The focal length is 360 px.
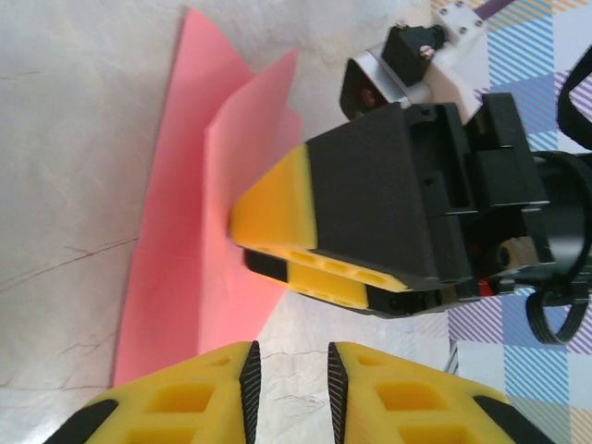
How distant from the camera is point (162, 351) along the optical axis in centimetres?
13.5

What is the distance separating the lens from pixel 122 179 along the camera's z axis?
12.4 cm

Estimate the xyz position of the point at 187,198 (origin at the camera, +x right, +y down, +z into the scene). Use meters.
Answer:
(-0.042, -0.010, 0.148)

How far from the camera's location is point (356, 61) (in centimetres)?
17.3

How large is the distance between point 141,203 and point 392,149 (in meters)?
0.089

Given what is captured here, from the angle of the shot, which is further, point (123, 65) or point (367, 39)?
point (367, 39)

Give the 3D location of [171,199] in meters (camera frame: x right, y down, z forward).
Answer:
(-0.046, -0.009, 0.141)

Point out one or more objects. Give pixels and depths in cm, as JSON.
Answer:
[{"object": "paper", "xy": [171, 240], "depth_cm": 14.1}]

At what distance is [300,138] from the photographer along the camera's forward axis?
0.225 metres

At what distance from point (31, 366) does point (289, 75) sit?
18.5 cm

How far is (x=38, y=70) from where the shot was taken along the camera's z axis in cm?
10.4

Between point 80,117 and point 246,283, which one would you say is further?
point 246,283

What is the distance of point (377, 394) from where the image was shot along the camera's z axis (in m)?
0.069

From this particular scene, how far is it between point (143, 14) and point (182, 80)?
0.026 meters

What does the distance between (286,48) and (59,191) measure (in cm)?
15.8

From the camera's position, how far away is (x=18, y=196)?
0.098 meters

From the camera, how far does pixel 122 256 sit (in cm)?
12.3

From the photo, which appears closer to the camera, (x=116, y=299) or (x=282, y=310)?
(x=116, y=299)
